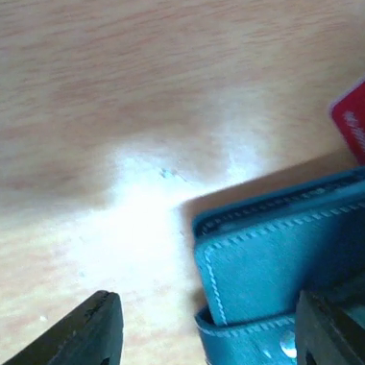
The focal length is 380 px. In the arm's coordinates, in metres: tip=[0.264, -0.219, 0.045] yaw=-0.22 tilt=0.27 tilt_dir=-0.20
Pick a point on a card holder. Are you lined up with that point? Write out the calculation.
Card holder: pixel (286, 249)
Spot straight below the gripper: (182, 240)
Gap right in the picture: about 0.032 m
Gap up in the picture: about -0.002 m
Picture right, in the arm's axes = (cos(yaw), sin(yaw)) = (cos(-0.22), sin(-0.22)) = (0.976, -0.218)
Picture up, in the arm's axes = (-sin(yaw), cos(yaw)) = (0.218, 0.976)
Move = gap right * picture right + gap up * picture up = 0.032 * (0.976, -0.218) + (-0.002) * (0.218, 0.976) = (0.031, -0.009) m
Goal = tip + move = (0.264, -0.219) + (0.031, -0.009) = (0.295, -0.228) m
Distance to move = sqrt(0.031^2 + (-0.009)^2) = 0.032 m
Lined up (within 0.02 m)? 0.032 >= 0.02, so no
